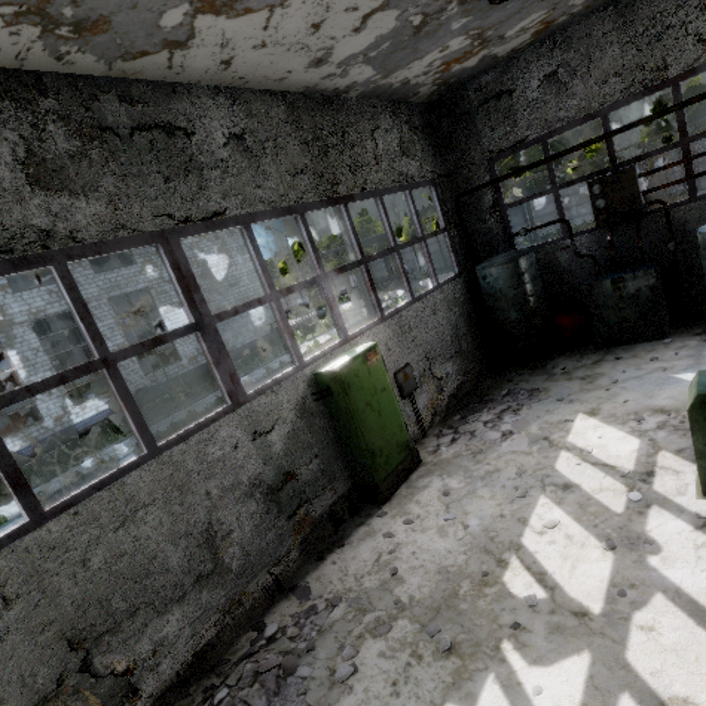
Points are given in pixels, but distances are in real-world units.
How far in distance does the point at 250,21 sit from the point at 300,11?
658 millimetres

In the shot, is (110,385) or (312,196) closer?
(110,385)

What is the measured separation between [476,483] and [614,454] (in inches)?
81.6

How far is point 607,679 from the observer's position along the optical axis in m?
3.79

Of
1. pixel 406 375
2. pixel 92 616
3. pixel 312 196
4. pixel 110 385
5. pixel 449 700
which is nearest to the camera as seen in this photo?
pixel 449 700

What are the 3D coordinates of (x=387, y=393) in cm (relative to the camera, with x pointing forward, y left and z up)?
(845, -62, -74)

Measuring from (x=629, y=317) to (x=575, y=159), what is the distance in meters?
38.1

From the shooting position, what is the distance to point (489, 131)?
12.1m

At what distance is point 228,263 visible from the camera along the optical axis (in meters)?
36.5

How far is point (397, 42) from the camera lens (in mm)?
8140

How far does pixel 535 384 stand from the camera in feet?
35.0

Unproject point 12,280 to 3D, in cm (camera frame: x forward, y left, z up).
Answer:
(3313, 2321, 484)

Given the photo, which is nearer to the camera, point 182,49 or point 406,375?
point 182,49

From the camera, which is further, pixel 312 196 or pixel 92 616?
pixel 312 196

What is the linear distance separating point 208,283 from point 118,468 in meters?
31.3

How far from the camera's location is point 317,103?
355 inches

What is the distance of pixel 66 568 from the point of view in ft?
15.2

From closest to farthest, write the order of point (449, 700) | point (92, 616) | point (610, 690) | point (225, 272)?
point (610, 690) < point (449, 700) < point (92, 616) < point (225, 272)

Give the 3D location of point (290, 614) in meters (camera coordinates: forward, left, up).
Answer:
(5.98, 0.81, -3.43)

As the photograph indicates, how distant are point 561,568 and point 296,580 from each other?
360 cm

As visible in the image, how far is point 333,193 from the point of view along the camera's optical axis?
896cm

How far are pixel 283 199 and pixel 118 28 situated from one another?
3.14 meters

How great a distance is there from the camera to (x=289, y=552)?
6.76 m
